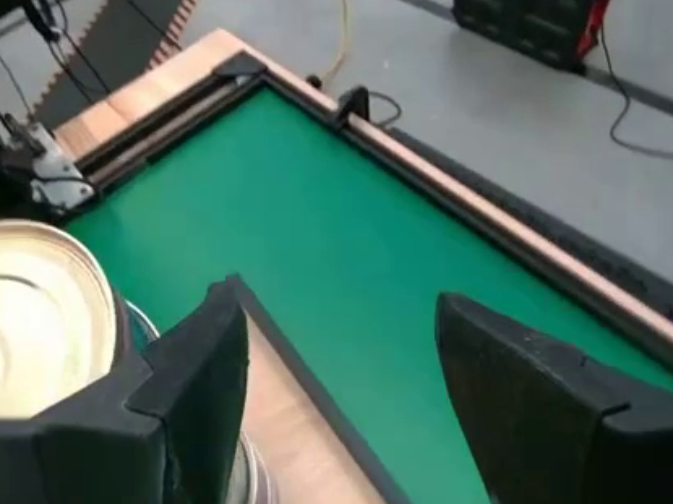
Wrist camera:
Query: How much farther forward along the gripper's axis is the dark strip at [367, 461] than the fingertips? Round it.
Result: 14 centimeters
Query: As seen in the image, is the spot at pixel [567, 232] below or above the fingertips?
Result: Above
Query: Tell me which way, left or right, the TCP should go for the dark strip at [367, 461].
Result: Right
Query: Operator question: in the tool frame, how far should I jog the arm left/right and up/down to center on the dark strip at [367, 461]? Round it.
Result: Right: 3 centimeters, down: 18 centimeters
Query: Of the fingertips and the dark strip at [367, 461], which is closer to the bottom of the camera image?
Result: The dark strip at [367, 461]
